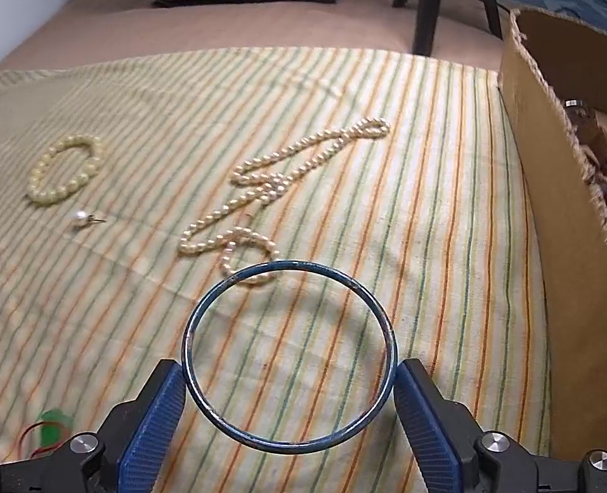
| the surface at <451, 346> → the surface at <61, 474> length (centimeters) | 12.9 |
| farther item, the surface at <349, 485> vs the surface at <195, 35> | surface at <195, 35> |
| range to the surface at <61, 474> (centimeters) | 5.8 |
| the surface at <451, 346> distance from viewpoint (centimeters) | 13.4 |
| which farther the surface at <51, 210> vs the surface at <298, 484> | surface at <51, 210> |
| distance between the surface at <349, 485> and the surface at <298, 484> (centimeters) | 1.7 |
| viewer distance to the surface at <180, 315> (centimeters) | 14.8 |
